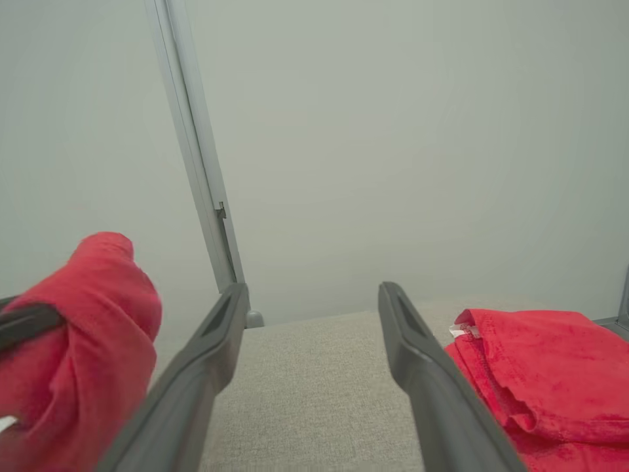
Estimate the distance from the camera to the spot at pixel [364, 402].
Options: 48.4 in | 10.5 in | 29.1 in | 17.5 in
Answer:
10.5 in
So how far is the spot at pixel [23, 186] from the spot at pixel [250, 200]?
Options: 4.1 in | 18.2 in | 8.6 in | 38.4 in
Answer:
18.2 in
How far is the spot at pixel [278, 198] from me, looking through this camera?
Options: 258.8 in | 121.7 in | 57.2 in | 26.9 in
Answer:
26.9 in
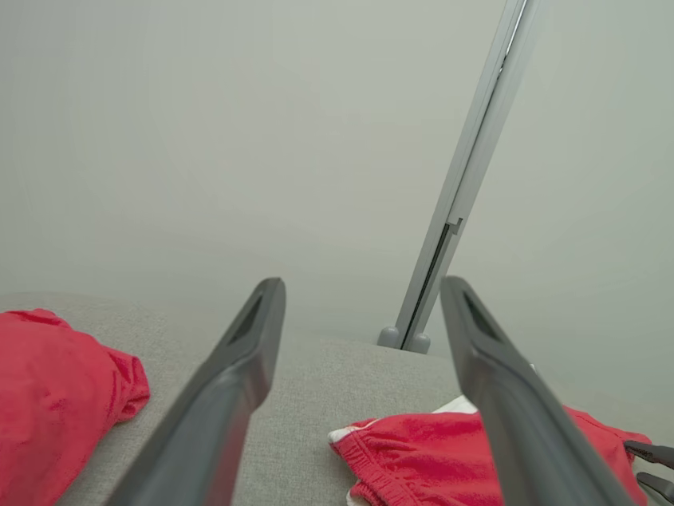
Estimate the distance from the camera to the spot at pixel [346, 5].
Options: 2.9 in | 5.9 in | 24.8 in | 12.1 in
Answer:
24.8 in
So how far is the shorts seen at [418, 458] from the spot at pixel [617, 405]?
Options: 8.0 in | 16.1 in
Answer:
16.1 in
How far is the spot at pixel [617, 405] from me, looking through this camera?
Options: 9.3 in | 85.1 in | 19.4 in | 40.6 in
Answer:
19.4 in
